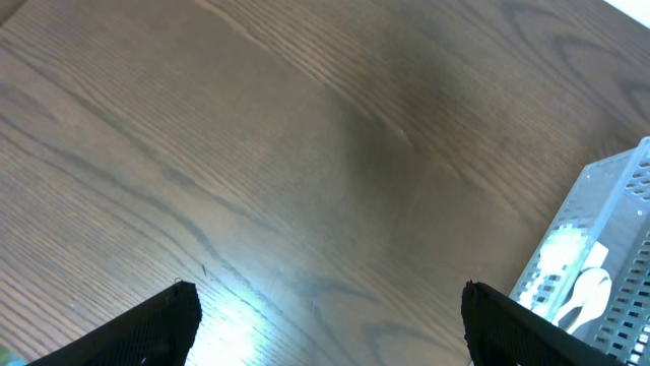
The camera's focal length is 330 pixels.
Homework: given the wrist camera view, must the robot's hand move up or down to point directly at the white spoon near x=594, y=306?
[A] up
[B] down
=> [B]
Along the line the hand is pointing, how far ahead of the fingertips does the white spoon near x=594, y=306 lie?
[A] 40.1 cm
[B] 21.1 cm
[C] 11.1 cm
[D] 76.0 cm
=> [B]
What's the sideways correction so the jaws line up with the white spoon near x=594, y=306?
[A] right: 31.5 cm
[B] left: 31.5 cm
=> [A]
